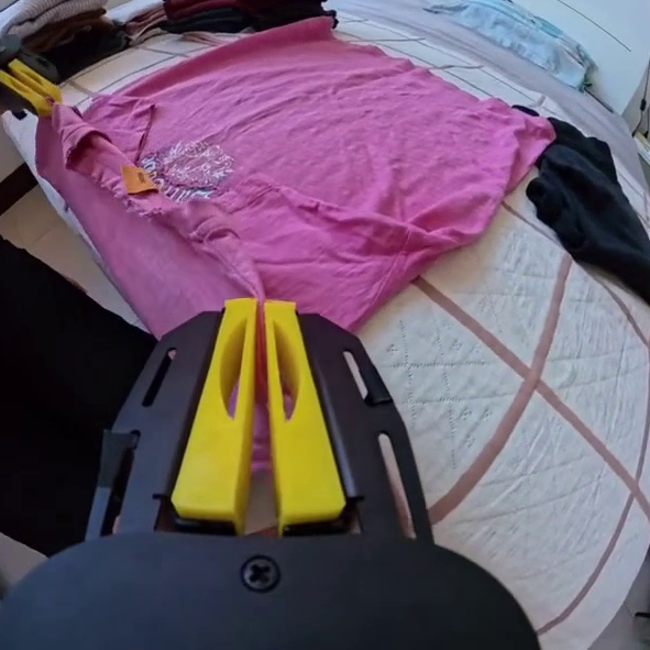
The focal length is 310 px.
Which is further into the scene, the spot at pixel [433, 179] or the spot at pixel [433, 448]? Answer in a sentence. Answer: The spot at pixel [433, 179] is the more distant one.
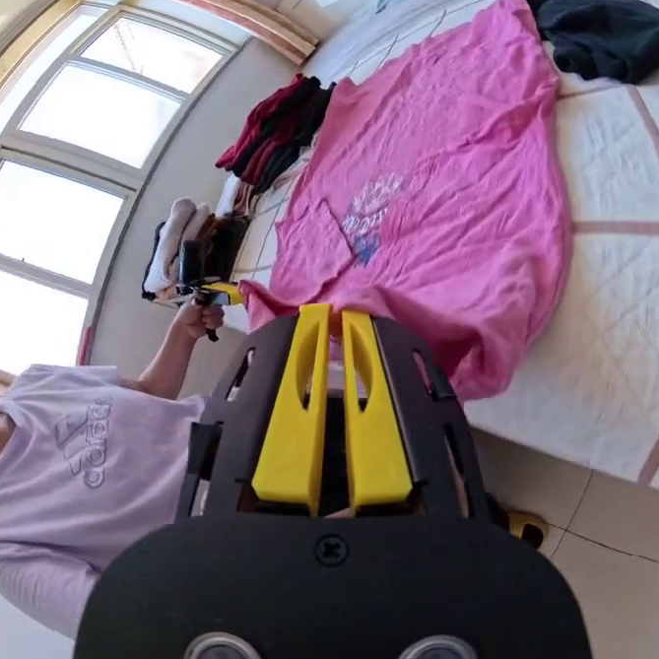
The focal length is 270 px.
Which is further into the scene, the spot at pixel [562, 229] or the spot at pixel [214, 141]? Answer in a sentence. Answer: The spot at pixel [214, 141] is the more distant one.
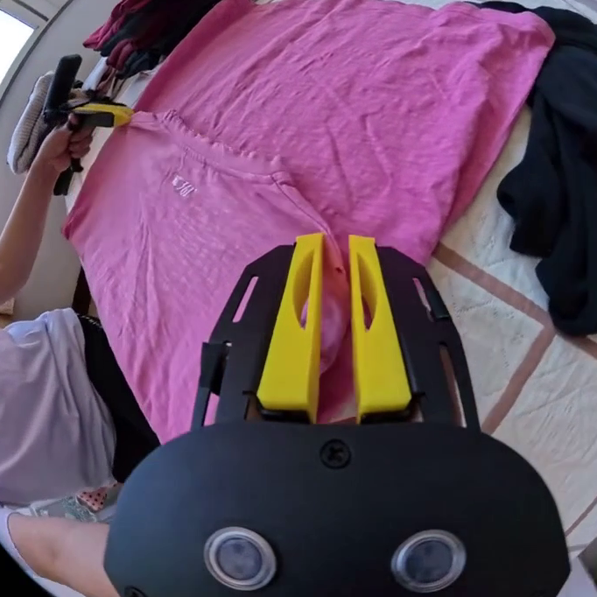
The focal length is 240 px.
Which is further into the scene, the spot at pixel [197, 151] or the spot at pixel [376, 178]? Answer in a sentence. Answer: The spot at pixel [197, 151] is the more distant one.
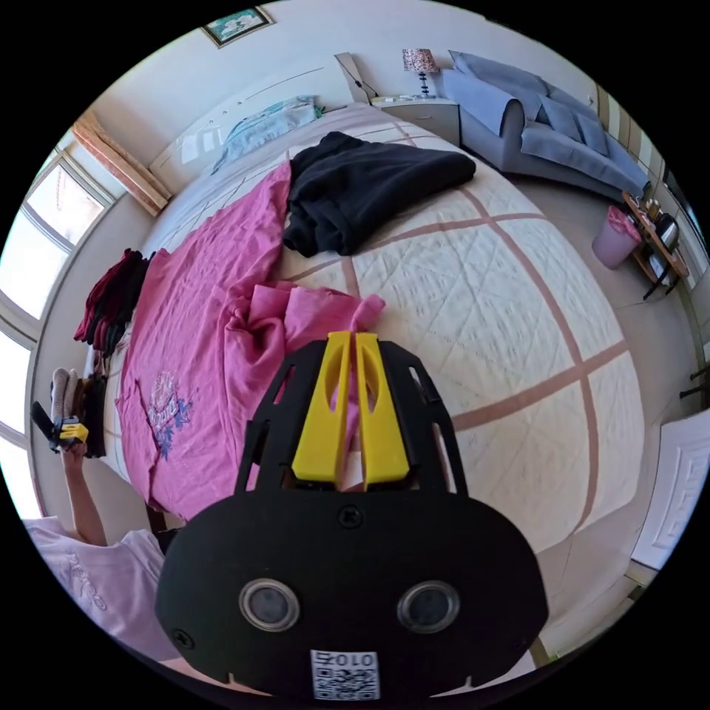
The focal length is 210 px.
Which is further into the scene, the spot at pixel [472, 286] or the spot at pixel [395, 515]? Answer in a sentence. Answer: The spot at pixel [472, 286] is the more distant one.
